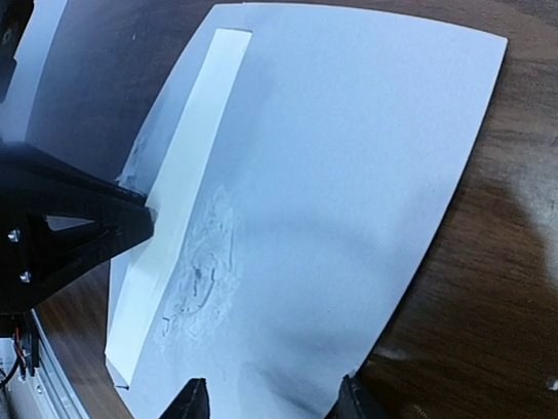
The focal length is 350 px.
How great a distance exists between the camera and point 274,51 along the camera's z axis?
0.409 feet

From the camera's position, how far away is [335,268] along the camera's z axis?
101 millimetres

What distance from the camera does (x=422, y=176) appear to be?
0.088m

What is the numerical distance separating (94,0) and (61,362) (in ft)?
1.248

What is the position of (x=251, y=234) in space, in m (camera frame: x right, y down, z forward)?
(-0.010, 0.009, 0.122)

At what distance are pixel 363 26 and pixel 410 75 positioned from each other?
0.026m

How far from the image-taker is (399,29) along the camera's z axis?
3.71 inches

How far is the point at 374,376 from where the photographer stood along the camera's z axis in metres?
0.090

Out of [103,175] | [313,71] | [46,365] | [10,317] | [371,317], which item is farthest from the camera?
[10,317]

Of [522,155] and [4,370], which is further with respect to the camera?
[4,370]

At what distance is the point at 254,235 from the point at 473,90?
0.275 ft

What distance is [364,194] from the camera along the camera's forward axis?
0.098m

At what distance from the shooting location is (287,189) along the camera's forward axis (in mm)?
114

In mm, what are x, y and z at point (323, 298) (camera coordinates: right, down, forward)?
(14, 27, 102)

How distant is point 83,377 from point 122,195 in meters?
0.171

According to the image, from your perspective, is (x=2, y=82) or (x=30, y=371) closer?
(x=2, y=82)

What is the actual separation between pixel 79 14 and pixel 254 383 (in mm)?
448

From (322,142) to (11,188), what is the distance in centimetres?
11.5

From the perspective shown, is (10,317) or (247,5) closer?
(247,5)

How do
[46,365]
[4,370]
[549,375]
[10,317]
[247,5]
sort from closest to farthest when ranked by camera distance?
[549,375] → [247,5] → [46,365] → [10,317] → [4,370]

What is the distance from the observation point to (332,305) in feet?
0.328

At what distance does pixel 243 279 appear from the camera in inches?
4.81

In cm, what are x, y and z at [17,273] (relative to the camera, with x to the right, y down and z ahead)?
(-11.1, 2.7, 11.8)
